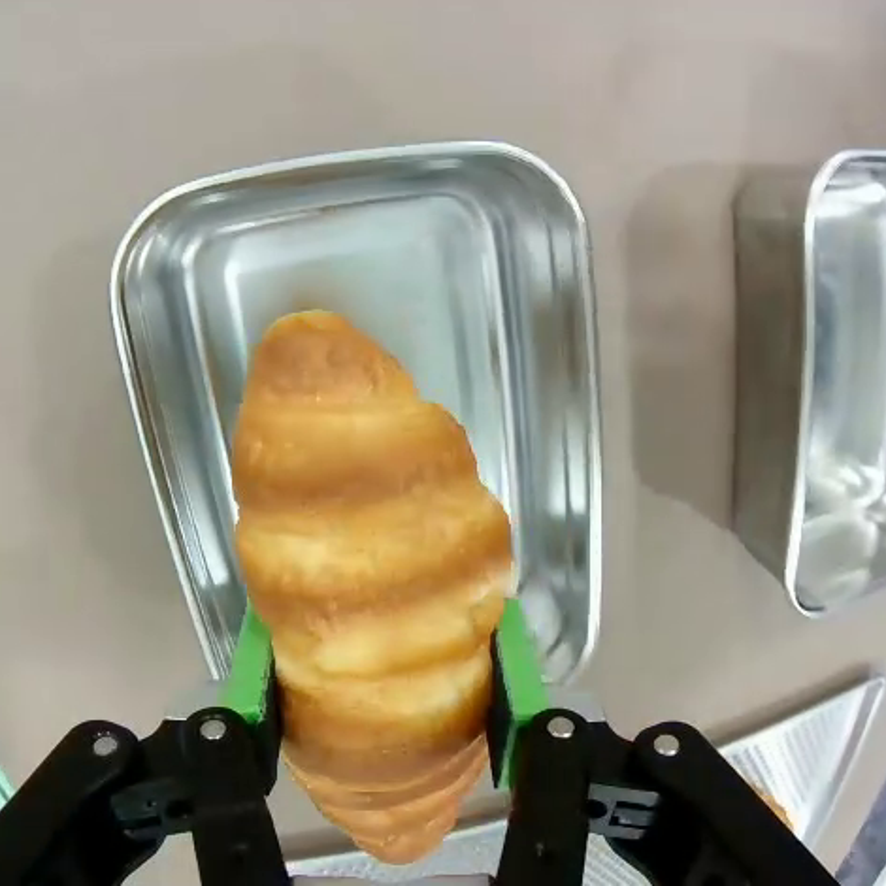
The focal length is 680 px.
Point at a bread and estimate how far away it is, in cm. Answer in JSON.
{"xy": [372, 536], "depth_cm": 11.3}
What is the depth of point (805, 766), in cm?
36.9
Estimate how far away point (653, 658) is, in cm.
30.3
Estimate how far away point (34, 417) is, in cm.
22.3
